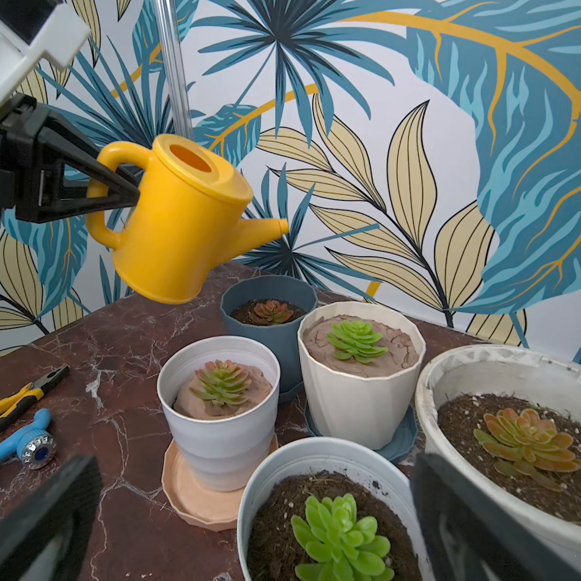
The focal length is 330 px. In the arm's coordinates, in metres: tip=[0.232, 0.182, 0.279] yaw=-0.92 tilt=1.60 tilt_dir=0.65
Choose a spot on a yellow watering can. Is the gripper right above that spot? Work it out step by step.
Yellow watering can: pixel (182, 231)
Spot straight below the gripper: below the image
Offset right in the image: about -0.063 m
Offset up in the image: about 0.206 m
Image right, in the arm's axes = (cos(yaw), sin(yaw)) = (cos(-0.92), sin(-0.92)) = (0.606, -0.796)
Image up, in the arm's axes = (-sin(yaw), cos(yaw)) = (0.796, 0.606)
Move = offset right * image right + offset up * image up = -0.063 * (0.606, -0.796) + 0.206 * (0.796, 0.606) = (0.126, 0.175) m
Goal = tip + move = (0.232, 0.182) + (0.126, 0.175) = (0.358, 0.357) m
Distance to move = sqrt(0.126^2 + 0.175^2) = 0.216 m
Lined up (within 0.02 m)? 0.216 >= 0.02, so no
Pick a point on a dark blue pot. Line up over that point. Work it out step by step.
Dark blue pot: pixel (267, 310)
Spot straight below the gripper: below the image
Offset right in the image: about 0.004 m
Offset up in the image: about 0.348 m
Image right, in the arm's axes = (cos(yaw), sin(yaw)) = (cos(-0.92), sin(-0.92)) = (0.606, -0.796)
Image up, in the arm's axes = (-sin(yaw), cos(yaw)) = (0.796, 0.606)
Move = offset right * image right + offset up * image up = 0.004 * (0.606, -0.796) + 0.348 * (0.796, 0.606) = (0.279, 0.208) m
Goal = tip + move = (0.232, 0.182) + (0.279, 0.208) = (0.511, 0.390) m
Distance to move = sqrt(0.279^2 + 0.208^2) = 0.348 m
Lined up to begin with (within 0.02 m)? 0.348 >= 0.02, so no
